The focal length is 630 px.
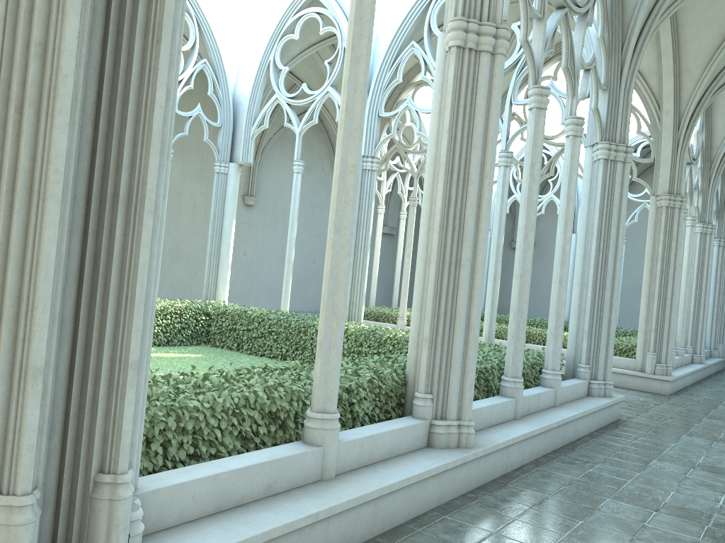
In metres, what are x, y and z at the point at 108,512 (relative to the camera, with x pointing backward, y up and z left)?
(-2.66, -1.02, 1.07)

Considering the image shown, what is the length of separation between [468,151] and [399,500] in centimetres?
294

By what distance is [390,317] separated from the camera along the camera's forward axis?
1744 cm

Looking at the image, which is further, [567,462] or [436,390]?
[567,462]

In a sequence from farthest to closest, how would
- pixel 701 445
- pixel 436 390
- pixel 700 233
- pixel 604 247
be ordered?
pixel 700 233 → pixel 604 247 → pixel 701 445 → pixel 436 390

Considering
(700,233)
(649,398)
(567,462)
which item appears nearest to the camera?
(567,462)

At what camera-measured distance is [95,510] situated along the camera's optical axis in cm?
265

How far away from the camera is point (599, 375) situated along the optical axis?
917cm

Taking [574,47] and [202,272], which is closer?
[574,47]

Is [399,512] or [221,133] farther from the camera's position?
[221,133]

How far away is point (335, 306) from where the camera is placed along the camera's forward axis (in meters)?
4.28

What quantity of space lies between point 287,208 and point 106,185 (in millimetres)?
19567

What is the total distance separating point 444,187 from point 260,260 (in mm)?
16319

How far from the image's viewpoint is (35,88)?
237 cm

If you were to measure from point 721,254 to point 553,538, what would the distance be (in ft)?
58.9

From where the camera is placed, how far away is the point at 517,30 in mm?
10324

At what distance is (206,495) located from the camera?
342cm

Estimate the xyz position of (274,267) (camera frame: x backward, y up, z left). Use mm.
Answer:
(-21770, 135, 3056)

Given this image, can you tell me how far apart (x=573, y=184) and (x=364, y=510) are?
5.44 meters

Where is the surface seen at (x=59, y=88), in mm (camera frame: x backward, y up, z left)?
(-2369, 693, 1145)

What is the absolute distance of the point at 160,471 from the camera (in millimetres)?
3754

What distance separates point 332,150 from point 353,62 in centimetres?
1973

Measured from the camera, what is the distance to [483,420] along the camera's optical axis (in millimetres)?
6268
